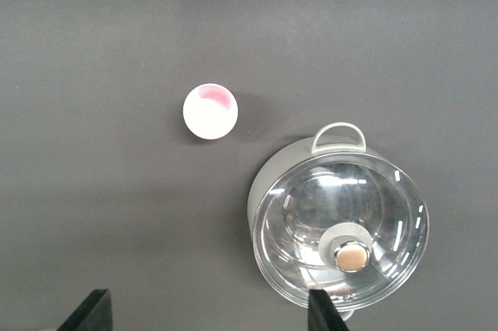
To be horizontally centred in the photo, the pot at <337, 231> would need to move left.
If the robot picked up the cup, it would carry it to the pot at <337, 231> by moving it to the right in the frame.
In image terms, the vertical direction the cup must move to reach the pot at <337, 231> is down.
